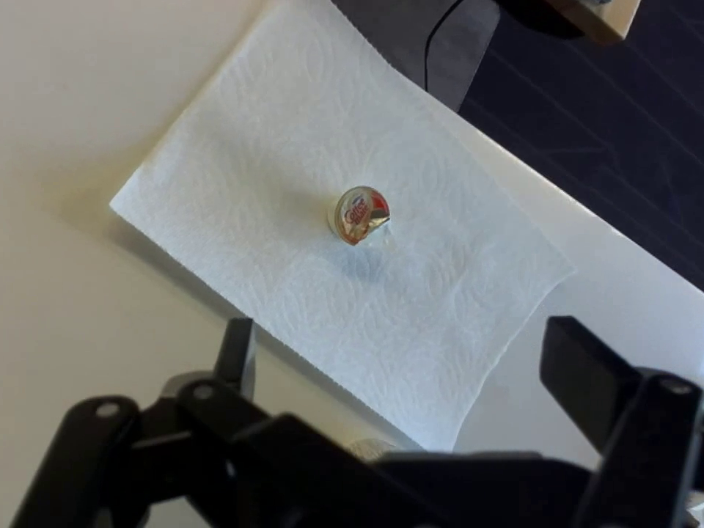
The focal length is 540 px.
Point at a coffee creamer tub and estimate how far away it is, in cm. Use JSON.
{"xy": [360, 216], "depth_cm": 31.6}
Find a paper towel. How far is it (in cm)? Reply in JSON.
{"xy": [296, 125], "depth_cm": 32.4}
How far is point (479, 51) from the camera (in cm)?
145.5
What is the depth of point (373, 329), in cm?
35.5
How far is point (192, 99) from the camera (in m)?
0.302
